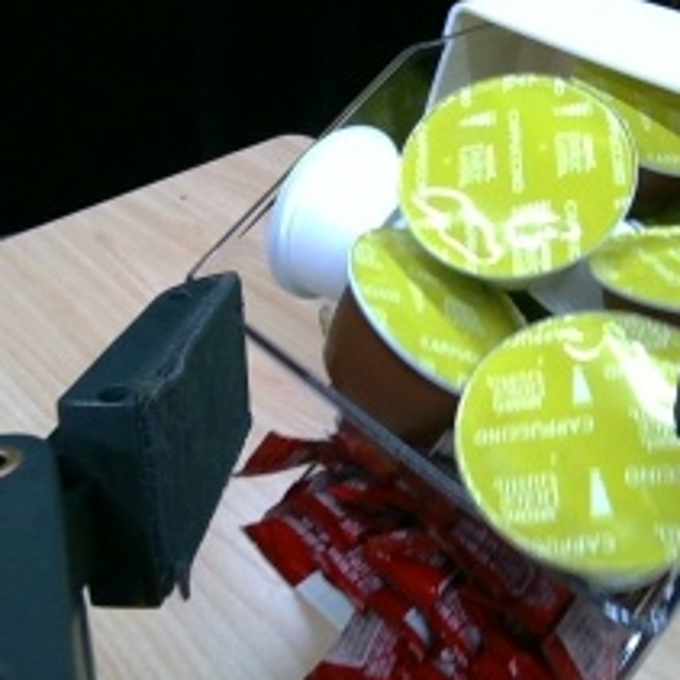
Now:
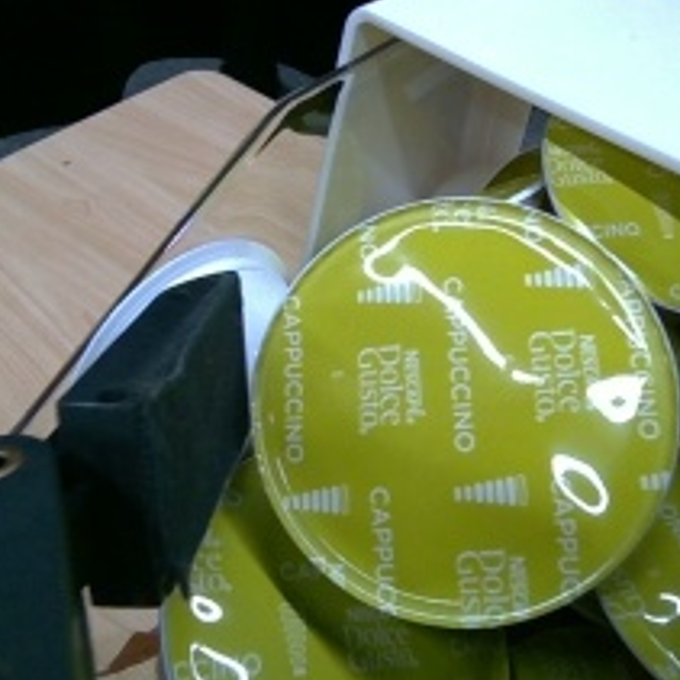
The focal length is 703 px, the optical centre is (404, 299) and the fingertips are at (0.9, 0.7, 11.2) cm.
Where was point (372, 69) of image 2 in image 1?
[465, 42]
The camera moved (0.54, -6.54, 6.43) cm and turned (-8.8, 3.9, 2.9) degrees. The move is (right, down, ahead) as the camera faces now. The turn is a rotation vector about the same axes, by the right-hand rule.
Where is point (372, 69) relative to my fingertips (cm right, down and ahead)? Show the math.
Match in image 1: (465, 42)
Lens distortion: small
Without the rotation = (465, 42) rotated by (8.8, -3.9, -2.9) degrees = (403, -90)
Disparity in y = -90 - 69 = -159 px
Pixels from centre = -90 - 299 = -389 px
Depth = (focal length × move down - pixels from centre × move ahead) / disparity = (703 × (-6.54) - (-389) × 6.43) / (-159) = (-4597.62 - (-2501.27)) / (-159) = -2096.35 / (-159) = 13.2 cm
Right of the camera = (x - centre x) × depth / focal length = (372 - 404) × 13.2 / 703 = -0.6 cm
Down from the camera = (y - centre y) × depth / focal length = (69 - 299) × 13.2 / 703 = -4.3 cm
Offset = (right, down, depth) - fingertips = (-0.6, -4.3, 13.2) - (0.9, 0.7, 11.2) = (-1.5, -5.0, 2.0) cm
Between the fingers? no
